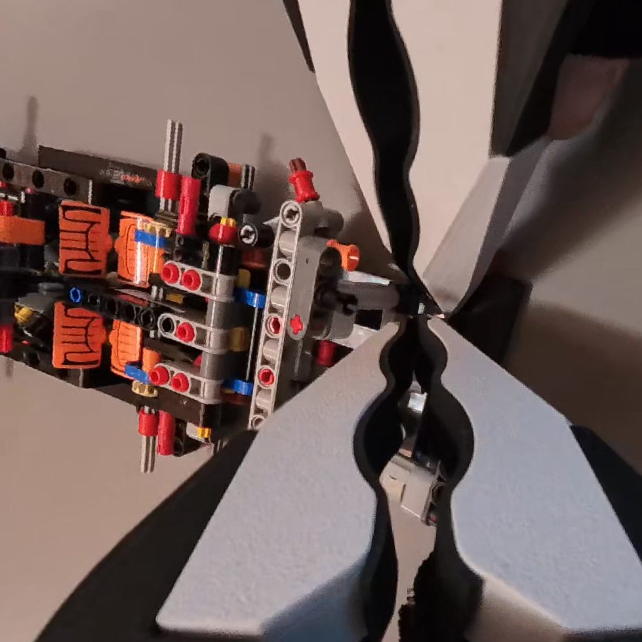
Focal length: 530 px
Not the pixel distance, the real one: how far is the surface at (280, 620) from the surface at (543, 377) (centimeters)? 11.5
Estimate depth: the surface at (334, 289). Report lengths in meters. 0.160
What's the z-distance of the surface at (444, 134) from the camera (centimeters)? 10.7
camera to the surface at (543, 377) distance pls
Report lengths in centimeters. 14.9
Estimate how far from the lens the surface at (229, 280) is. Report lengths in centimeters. 16.4
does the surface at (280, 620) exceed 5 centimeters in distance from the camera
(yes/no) yes
